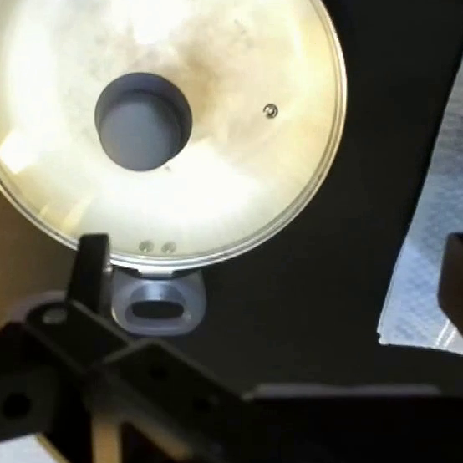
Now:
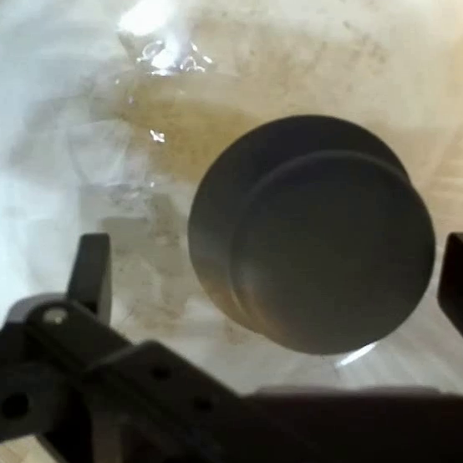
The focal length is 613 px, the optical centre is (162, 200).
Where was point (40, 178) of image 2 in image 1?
[56, 47]
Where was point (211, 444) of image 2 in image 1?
on the gripper
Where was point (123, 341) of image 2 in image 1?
on the gripper
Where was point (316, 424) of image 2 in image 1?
on the gripper
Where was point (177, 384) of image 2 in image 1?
on the gripper
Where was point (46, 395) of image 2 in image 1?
on the gripper
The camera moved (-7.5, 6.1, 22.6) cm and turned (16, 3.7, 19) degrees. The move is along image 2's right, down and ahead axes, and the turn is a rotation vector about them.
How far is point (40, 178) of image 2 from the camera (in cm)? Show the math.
Match in image 1: (56, 47)
Lens distortion: small
Corrected for the turn = (56, 47) rotated by (-16, -3.7, -19) degrees = (2, 266)
Parallax in y = 266 - 178 = 88 px
Pixels from centre = 266 - 200 = 66 px
Depth = (focal length × move down - pixels from centre × move ahead) / parallax = (613 × 6.1 - 66 × 22.6) / 88 = (3739.3 - 1491.6) / 88 = 2247.7 / 88 = 25.5 cm
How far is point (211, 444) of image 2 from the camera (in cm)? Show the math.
Match in image 1: it moves with the camera, so can't triangulate
Depth by eye ≈ 7.7 cm
